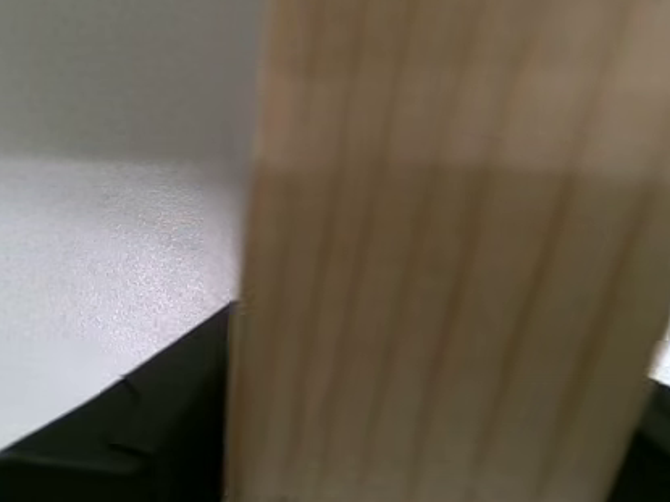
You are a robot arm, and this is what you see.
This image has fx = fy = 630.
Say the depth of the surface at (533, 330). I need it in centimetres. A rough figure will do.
Approximately 6 cm.
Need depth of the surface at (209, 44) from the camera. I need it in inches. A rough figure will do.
The depth is 4 in.
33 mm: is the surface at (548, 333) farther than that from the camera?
Yes
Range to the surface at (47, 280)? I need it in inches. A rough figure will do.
5 in, roughly.
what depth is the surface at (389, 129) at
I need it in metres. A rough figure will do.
0.06 m, roughly.
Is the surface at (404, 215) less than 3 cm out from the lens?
No
